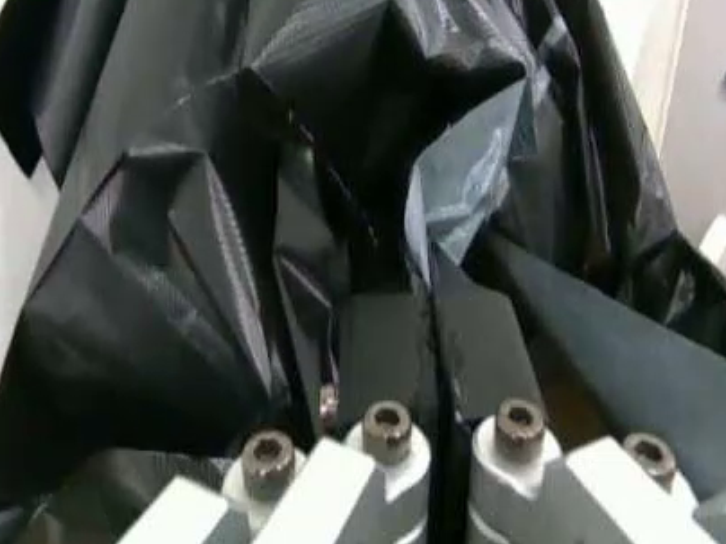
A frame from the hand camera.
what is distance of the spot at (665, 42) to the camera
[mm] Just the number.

628

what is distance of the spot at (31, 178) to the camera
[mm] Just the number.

266

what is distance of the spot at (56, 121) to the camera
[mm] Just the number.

231

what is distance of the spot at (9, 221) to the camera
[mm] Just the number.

267

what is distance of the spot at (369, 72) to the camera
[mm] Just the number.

132

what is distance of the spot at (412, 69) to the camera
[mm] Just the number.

133

